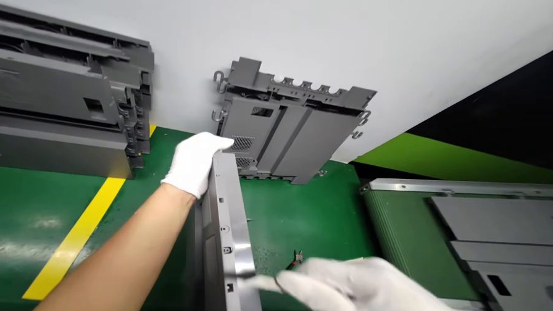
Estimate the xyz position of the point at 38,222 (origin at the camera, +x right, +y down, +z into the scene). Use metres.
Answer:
(-0.605, 0.222, 0.372)

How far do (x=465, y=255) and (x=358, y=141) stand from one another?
588 millimetres

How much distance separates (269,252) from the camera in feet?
1.831

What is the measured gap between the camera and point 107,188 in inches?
19.06

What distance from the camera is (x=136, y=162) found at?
55.0 centimetres

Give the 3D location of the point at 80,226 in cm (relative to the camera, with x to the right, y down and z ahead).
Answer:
(-50.1, 23.7, 39.3)

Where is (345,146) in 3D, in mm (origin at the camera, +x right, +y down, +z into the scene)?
(299, -44, 977)

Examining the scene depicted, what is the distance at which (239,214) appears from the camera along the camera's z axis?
0.221 meters

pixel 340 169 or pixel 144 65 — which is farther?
pixel 340 169

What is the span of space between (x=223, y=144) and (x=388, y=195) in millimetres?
722

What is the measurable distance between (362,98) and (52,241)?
0.935 meters

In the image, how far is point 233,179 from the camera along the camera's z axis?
0.816 feet

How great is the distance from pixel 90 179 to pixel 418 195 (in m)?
1.095

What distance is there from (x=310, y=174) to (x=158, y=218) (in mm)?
619

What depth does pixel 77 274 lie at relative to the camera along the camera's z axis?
14.1cm

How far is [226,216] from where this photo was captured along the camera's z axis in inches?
8.29

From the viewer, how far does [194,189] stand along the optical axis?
0.256 meters

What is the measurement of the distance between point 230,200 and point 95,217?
1.584 feet

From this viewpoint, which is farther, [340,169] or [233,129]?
[340,169]

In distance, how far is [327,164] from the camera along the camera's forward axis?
0.989 meters
